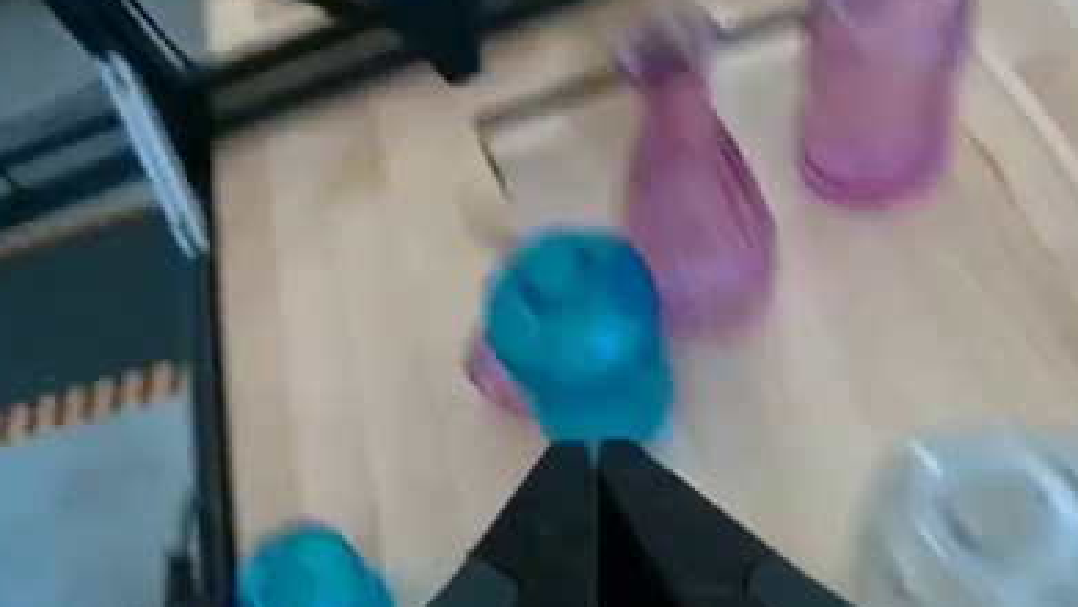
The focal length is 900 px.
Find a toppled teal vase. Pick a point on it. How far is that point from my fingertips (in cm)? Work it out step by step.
Where the fingertips would meet: at (578, 496), depth: about 10.9 cm
Toppled teal vase: at (572, 315), depth: about 31.8 cm
Forward = object depth - fingertip depth = 31.8 - 10.9 = 20.9 cm
Right of the fingertips: about 1.8 cm
Down from the fingertips: about -2.8 cm
Total distance = sqrt(forward^2 + right^2 + down^2) = sqrt(20.9^2 + 1.8^2 + (-2.8)^2) = 21.2 cm
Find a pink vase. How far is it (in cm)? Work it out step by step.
Location: (701, 227)
Edge pixels: (626, 194), (743, 160)
Size in pixels = sqrt((743 - 626)^2 + (194 - 160)^2) = 122 px
Actual size: about 5.0 cm
Distance from the camera = focal length * actual size / size in pixels = 900 * 5.0 / 122 = 36.9 cm
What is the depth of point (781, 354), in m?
0.38
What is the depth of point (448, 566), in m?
0.53
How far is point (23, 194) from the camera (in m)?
0.76
